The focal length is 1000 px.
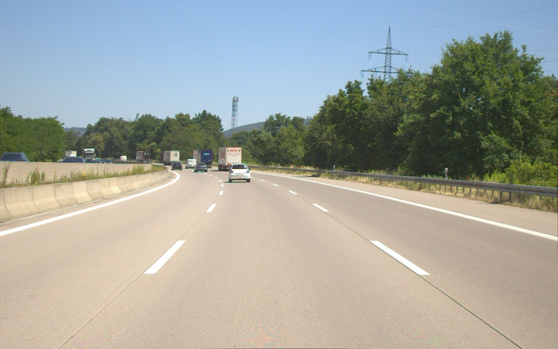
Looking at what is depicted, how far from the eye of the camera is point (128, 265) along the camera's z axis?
1476cm

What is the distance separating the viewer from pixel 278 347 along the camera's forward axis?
824cm

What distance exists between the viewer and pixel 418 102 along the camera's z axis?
241 ft

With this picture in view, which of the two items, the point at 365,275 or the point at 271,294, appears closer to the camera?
the point at 271,294

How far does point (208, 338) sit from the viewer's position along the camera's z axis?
8698 mm

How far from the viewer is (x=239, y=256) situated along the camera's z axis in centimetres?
1619

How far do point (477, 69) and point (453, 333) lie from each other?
58.9 meters

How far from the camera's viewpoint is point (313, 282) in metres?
12.8

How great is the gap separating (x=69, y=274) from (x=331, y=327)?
5.53 metres

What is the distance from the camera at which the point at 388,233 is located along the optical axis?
2126cm

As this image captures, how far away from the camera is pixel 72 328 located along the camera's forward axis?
915cm

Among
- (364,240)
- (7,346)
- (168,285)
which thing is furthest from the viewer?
(364,240)

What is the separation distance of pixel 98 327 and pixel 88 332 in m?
0.27

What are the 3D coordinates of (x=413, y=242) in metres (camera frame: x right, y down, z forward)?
(2.64, 1.37, 19.31)

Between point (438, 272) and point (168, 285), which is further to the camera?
point (438, 272)

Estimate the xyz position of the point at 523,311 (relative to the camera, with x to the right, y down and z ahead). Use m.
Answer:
(2.55, 1.44, 10.31)

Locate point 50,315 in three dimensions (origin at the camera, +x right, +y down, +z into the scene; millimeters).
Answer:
(-2263, 1432, 9946)

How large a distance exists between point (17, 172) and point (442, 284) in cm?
2498

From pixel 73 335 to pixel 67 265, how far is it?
19.7 ft

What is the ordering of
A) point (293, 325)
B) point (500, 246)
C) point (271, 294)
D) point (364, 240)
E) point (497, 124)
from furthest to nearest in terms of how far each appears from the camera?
point (497, 124) > point (364, 240) > point (500, 246) > point (271, 294) > point (293, 325)

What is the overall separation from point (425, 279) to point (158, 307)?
409cm

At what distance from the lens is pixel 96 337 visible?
8755 millimetres

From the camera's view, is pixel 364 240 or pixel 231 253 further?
pixel 364 240
